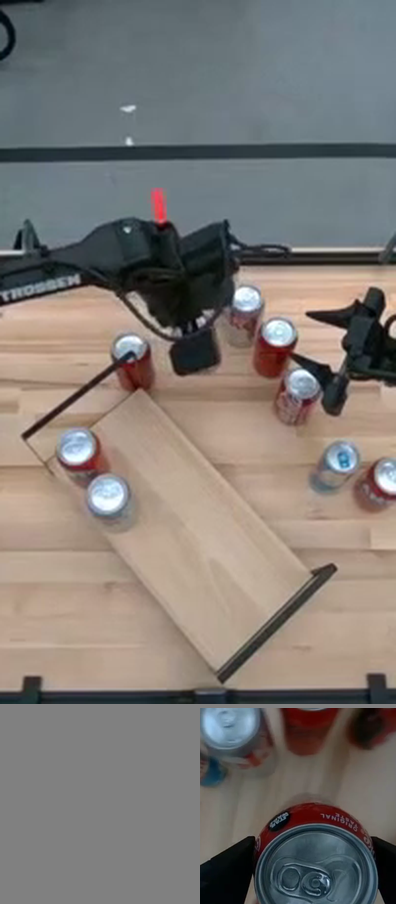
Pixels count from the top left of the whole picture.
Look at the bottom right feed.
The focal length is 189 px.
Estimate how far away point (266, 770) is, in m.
0.26
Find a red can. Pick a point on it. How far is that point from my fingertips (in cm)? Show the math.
Where the fingertips would meet: pixel (311, 847), depth ≈ 11.0 cm
Red can: pixel (315, 864), depth ≈ 8.1 cm
Ahead = object depth - fingertip depth = 8.1 - 11.0 = -2.9 cm
Right of the fingertips ≈ -0.1 cm
Down from the fingertips ≈ 0.3 cm
Total distance = √(ahead² + right² + down²) = √((-2.9)² + (-0.1)² + 0.3²) = 2.9 cm
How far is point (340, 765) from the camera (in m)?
0.28
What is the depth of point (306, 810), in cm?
8.9
